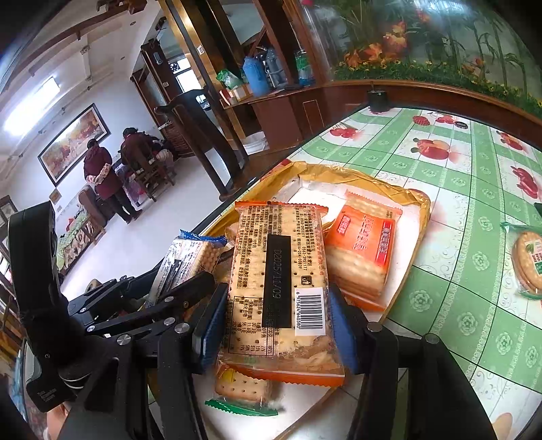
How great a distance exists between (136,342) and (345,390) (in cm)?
13.6

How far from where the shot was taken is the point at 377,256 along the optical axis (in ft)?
0.468

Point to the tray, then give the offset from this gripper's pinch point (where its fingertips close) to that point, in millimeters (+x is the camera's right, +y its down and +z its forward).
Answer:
(420,202), offset (135, -65, 33)

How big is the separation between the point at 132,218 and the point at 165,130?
197.3 cm

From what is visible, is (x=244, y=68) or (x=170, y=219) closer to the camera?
(x=244, y=68)

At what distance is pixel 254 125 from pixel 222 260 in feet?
6.806

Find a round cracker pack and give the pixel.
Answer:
(528, 261)

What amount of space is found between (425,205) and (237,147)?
111.7cm

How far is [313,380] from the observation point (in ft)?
0.269

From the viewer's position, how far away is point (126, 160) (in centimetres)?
221.2

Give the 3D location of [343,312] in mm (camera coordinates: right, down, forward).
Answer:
(30, 35, 85)

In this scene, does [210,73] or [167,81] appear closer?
[210,73]

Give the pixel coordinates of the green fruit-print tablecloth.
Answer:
(467, 270)

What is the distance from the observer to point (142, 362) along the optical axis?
0.194 feet

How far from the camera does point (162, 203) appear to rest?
2.461 metres

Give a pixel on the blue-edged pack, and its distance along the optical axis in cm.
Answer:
[190,257], 16.3 cm

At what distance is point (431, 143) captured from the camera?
0.899 feet

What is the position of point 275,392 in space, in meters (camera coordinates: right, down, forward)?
(-0.001, 0.119, 0.122)

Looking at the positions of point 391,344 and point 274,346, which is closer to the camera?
point 391,344

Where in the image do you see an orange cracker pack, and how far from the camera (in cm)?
(278, 270), 11.5 cm

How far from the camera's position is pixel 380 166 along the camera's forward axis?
0.894 feet

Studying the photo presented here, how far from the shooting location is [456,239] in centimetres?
15.3
